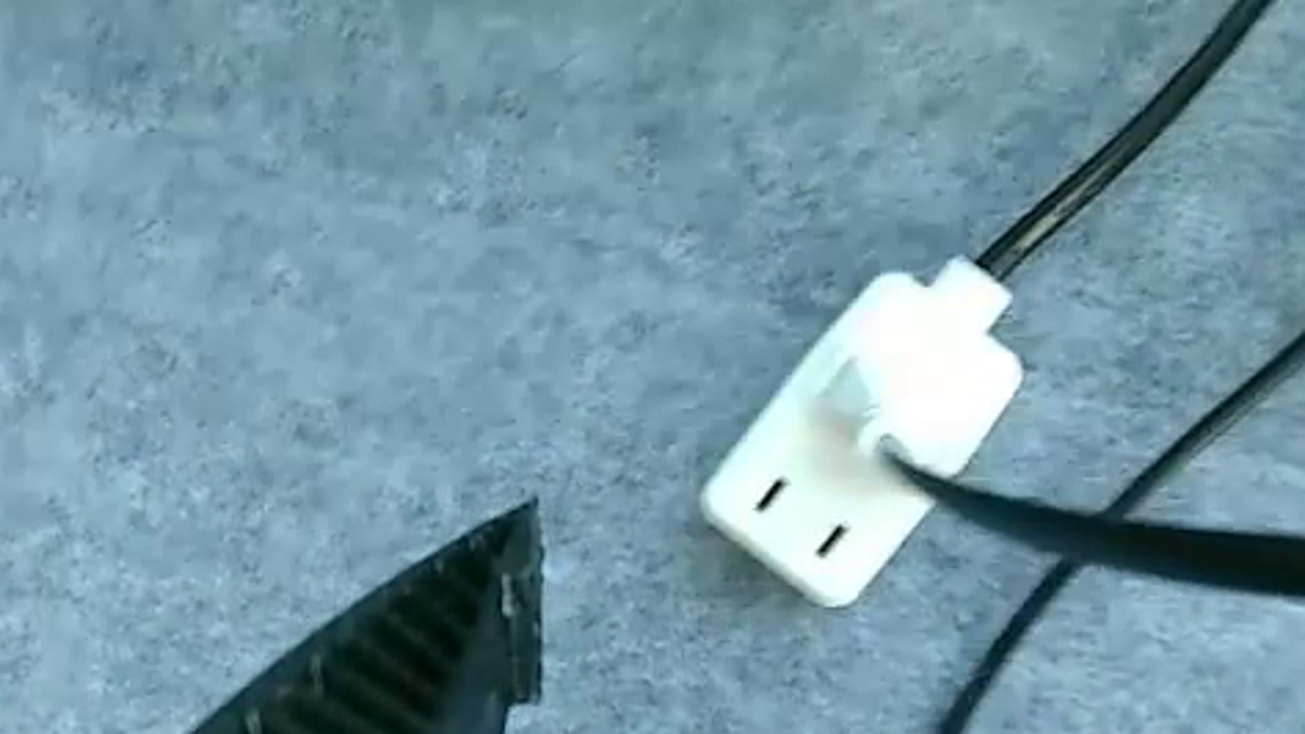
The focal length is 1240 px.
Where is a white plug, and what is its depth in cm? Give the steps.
Position in the image: (911, 368)
Endpoints: (767, 563), (988, 277)
Apparent size = √((988 - 767)² + (563 - 277)²) = 361 px
Real size ≈ 5.7 cm
Distance from the camera = focal length · real size / apparent size = 1240 · 5.7 / 361 = 19.6 cm
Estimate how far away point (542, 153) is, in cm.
22.0
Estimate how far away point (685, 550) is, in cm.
21.9
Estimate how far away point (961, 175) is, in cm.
20.5
